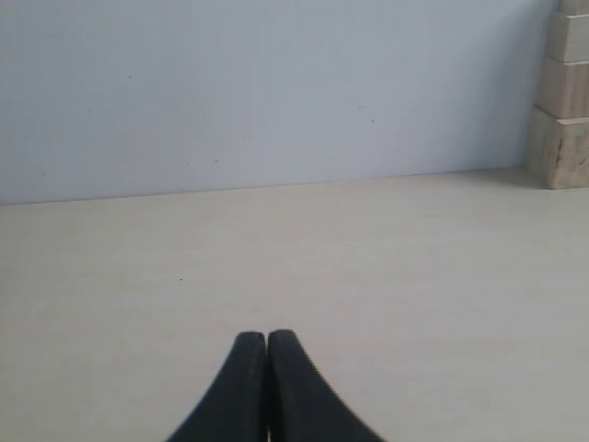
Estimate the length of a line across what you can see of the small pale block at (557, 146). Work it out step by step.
Actual size ≈ 8.1 cm
Endpoints: (557, 120), (557, 189)
Size in pixels = 189 − 120 = 69 px
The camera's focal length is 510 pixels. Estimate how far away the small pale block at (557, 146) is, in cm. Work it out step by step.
Depth = focal length × actual size / size in pixels = 510 × 8.1 / 69 = 59.9 cm
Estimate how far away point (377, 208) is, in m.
0.608
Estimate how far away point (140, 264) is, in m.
0.547
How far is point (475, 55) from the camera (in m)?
0.601
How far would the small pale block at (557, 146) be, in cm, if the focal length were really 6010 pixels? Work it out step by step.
Depth = focal length × actual size / size in pixels = 6010 × 8.1 / 69 = 705.5 cm
